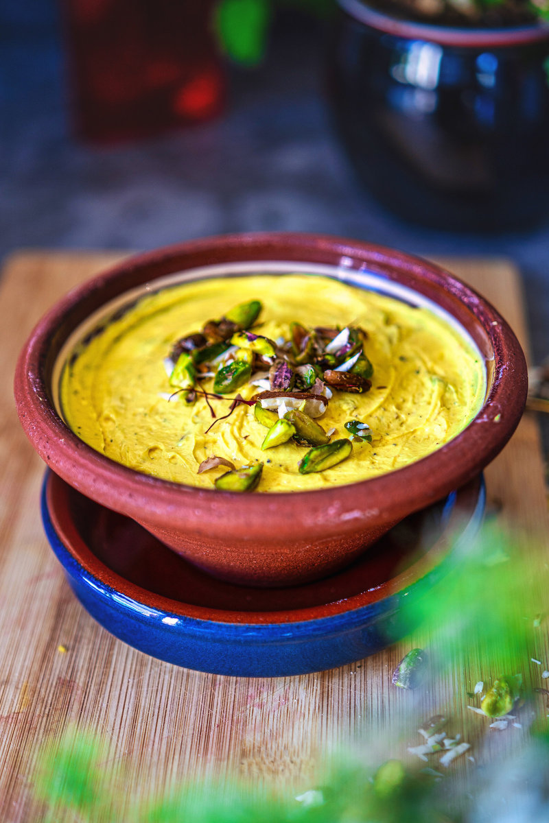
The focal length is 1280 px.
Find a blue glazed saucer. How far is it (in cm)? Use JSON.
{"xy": [243, 613], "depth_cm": 37.0}
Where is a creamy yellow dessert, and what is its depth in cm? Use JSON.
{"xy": [300, 333], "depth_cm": 41.0}
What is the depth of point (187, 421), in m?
0.385
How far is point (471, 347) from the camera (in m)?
0.407
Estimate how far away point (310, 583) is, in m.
0.397
